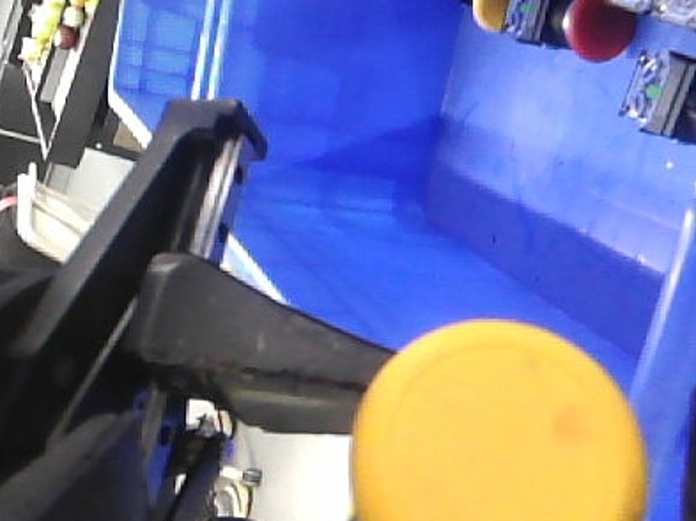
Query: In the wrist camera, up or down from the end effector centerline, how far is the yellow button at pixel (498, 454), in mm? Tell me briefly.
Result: Approximately 12mm up.
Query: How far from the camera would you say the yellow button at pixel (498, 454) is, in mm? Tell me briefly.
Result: Roughly 100mm from the viewpoint.
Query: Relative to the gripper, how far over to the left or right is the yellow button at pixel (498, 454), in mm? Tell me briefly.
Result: Approximately 9mm right.
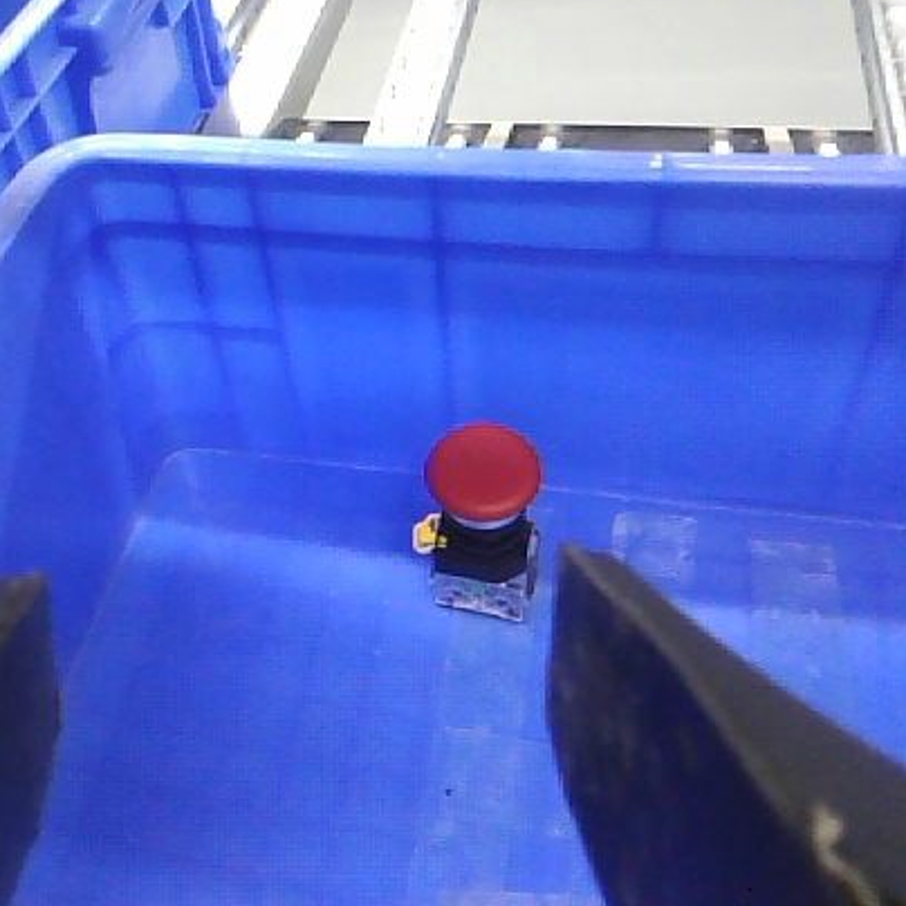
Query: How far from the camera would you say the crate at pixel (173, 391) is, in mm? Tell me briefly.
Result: Roughly 452mm from the viewpoint.
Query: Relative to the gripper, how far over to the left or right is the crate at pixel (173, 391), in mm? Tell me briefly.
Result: Approximately 45mm left.
